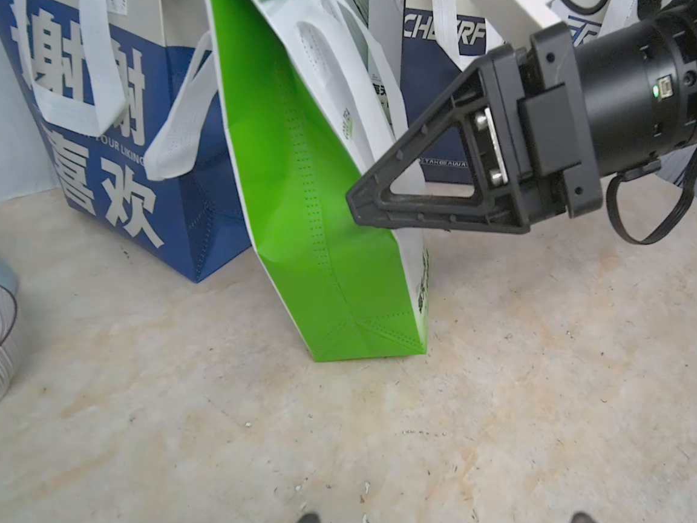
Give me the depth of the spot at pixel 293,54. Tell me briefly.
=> It's roughly 21.0 cm from the lens.
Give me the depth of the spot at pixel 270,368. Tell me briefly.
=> It's roughly 35.0 cm from the lens.
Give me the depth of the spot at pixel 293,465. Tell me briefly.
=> It's roughly 29.3 cm from the lens.
